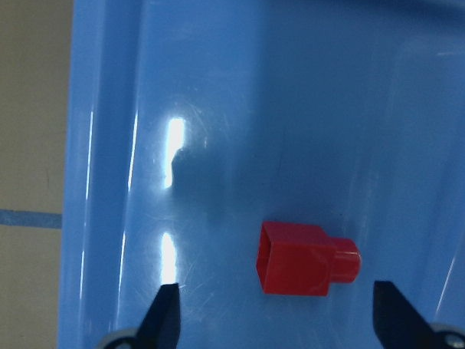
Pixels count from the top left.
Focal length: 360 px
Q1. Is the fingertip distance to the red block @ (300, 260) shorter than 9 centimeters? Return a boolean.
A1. true

